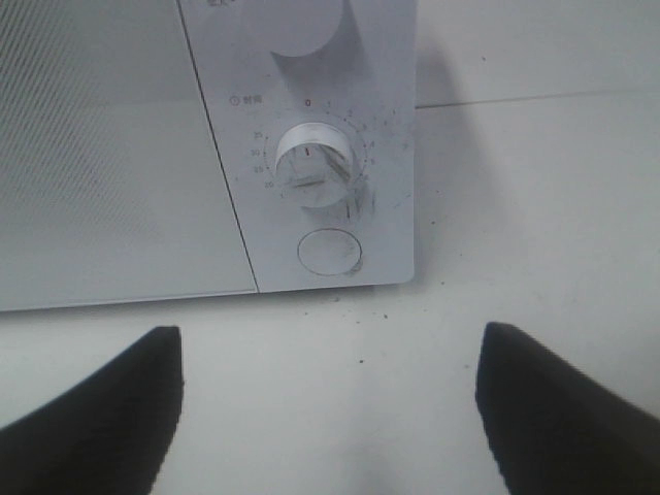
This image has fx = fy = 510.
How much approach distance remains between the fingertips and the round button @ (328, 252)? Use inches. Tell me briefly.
Still 6.4 in.

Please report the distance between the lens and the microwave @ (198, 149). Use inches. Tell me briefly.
Estimated at 9.7 in.

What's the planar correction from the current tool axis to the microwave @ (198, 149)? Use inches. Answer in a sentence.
Jog 2.4 in to the left and 0.8 in up.

